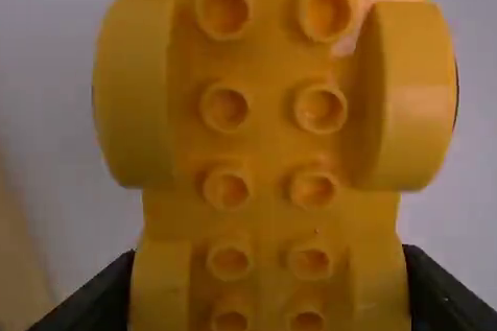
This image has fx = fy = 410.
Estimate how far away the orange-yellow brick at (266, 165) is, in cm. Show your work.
Physical size ≈ 5.4 cm
Endpoints: (109, 165), (439, 165)
Size in pixels = 439 − 109 = 330 px
Depth = focal length × physical size ÷ size in pixels = 410 × 5.4 ÷ 330 = 6.7 cm
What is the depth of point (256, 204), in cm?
7.4
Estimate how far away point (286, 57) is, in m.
0.069
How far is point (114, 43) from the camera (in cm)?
6.1
